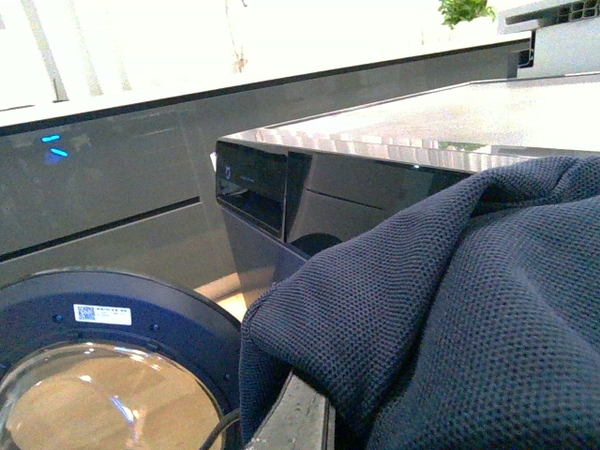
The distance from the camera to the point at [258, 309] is 3 inches.
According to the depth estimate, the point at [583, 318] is 3 inches from the camera.
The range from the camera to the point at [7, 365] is 19 inches.
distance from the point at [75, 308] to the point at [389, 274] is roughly 20 inches
